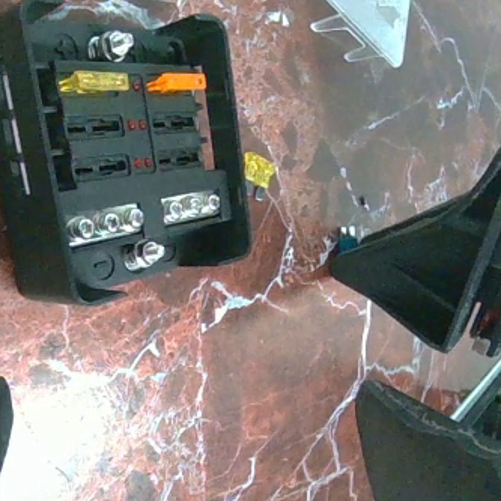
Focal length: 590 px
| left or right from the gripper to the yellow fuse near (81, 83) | Left |
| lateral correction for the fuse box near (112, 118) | Left |
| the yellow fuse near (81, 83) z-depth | 17 centimetres |
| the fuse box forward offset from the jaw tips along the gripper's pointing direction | 9 centimetres |
